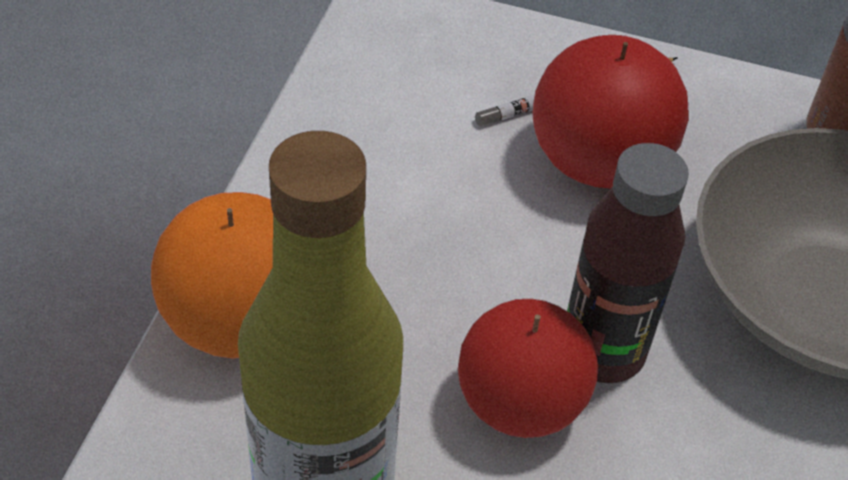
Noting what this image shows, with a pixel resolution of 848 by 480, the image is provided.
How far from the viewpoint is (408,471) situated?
0.584 m

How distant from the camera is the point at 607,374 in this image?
0.615 m

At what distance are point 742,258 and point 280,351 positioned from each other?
31.8 cm

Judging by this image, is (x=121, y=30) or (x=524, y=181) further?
(x=121, y=30)

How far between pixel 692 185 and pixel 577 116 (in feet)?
0.315

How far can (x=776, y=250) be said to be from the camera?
0.675 meters

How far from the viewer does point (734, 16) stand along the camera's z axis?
1.028 metres

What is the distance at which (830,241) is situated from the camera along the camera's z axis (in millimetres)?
681

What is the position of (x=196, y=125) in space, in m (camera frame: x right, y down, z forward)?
(-0.297, -0.149, 1.659)

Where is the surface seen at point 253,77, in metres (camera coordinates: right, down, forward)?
(-0.231, -0.220, 1.722)

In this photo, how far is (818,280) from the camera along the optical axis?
664mm

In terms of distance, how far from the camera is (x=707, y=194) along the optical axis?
0.643 m

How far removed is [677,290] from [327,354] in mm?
283

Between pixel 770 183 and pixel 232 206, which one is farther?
pixel 770 183

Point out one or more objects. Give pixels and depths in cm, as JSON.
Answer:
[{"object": "bottle", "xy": [630, 259], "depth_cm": 55.0}]

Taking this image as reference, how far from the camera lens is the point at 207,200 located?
594mm

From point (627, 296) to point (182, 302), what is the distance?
0.200 m

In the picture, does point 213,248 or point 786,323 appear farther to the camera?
point 786,323
